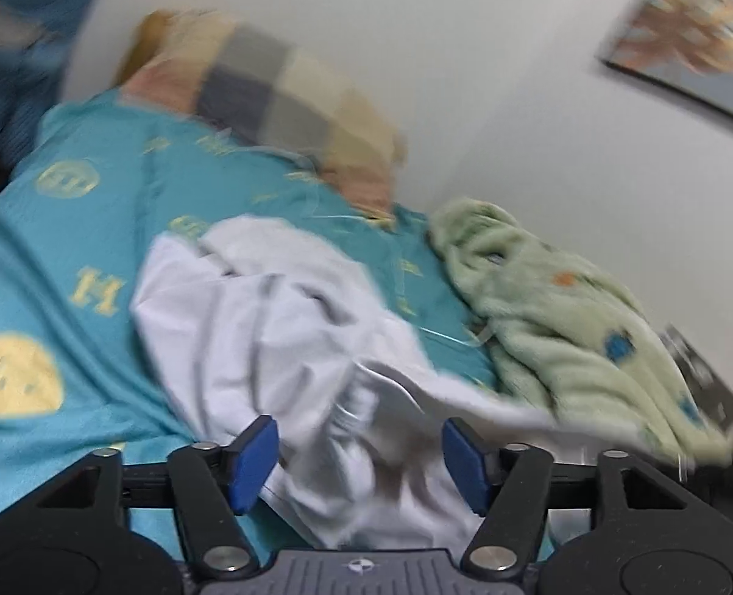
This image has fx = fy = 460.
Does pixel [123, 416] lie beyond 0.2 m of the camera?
yes
